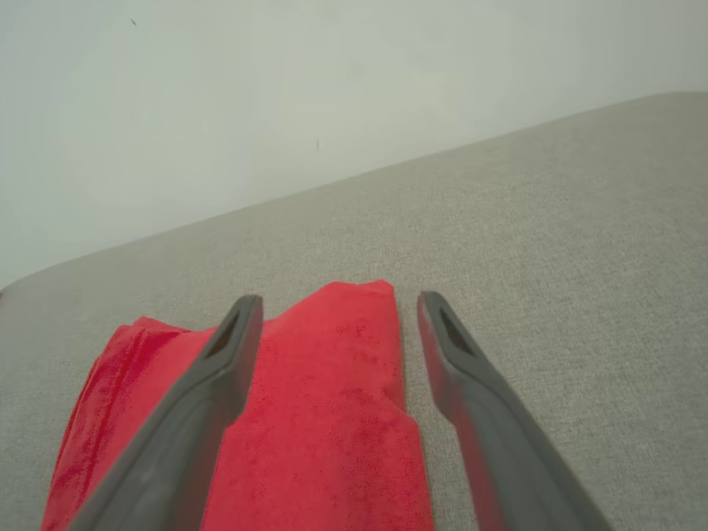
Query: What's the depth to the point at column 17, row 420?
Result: about 299 mm
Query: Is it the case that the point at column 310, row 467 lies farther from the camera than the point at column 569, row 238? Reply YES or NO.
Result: NO
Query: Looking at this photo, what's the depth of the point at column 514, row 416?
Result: about 70 mm
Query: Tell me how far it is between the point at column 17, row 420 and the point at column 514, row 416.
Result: about 398 mm
